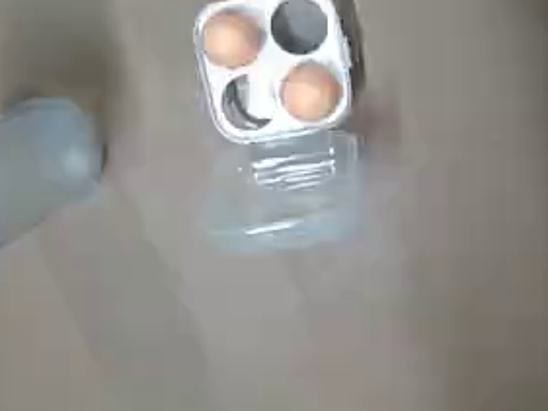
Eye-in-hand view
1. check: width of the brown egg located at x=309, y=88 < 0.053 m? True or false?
true
